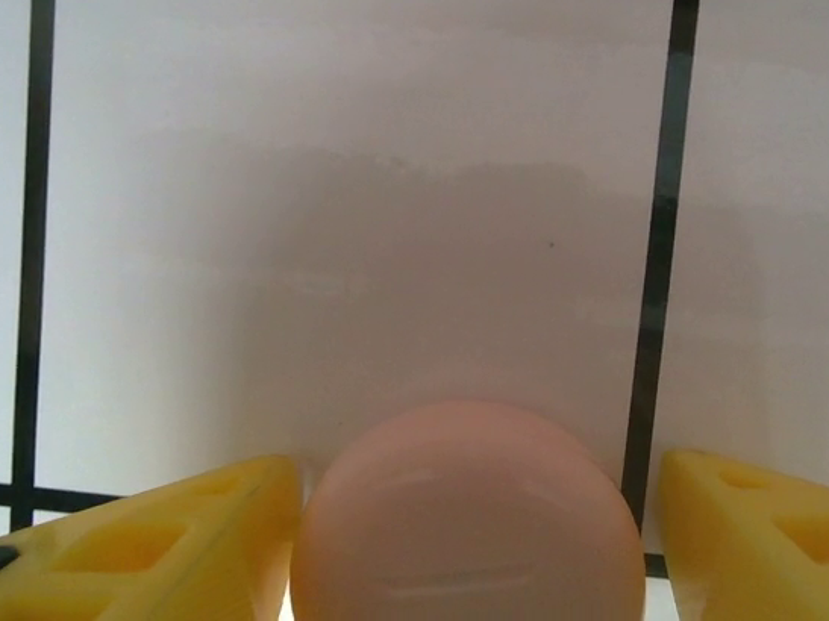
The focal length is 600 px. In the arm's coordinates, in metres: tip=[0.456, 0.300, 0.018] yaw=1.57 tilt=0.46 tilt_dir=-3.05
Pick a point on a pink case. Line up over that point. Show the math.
Pink case: pixel (467, 538)
Where the gripper would land: (476, 484)
Offset right in the picture ≈ -0.001 m
Offset up in the picture ≈ 0.000 m
Picture right, in the arm's axes = (cos(yaw), sin(yaw)) = (cos(1.57), sin(1.57)) = (0.001, 1.000)
Picture up, in the arm's axes = (-sin(yaw), cos(yaw)) = (-1.000, 0.001)
Move = offset right × picture right + offset up × picture up = -0.001 × (0.001, 1.000) + 0.000 × (-1.000, 0.001) = (0.000, -0.001) m
New position = tip + move = (0.456, 0.300) + (0.000, -0.001) = (0.456, 0.299) m
Distance to move = √(0.000² + (-0.001)²) = 0.001 m
Lined up already (within 0.02 m)? 0.001 < 0.02, so yes
